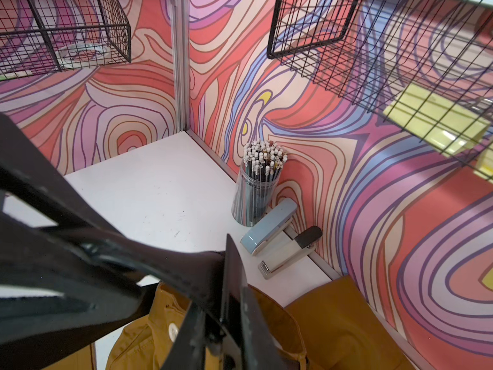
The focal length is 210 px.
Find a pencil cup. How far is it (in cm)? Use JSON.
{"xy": [253, 190], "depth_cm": 44.4}
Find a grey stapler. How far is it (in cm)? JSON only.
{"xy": [273, 224], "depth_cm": 46.9}
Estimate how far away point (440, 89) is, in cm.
26.7
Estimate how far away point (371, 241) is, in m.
0.410
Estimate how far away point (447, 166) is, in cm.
29.2
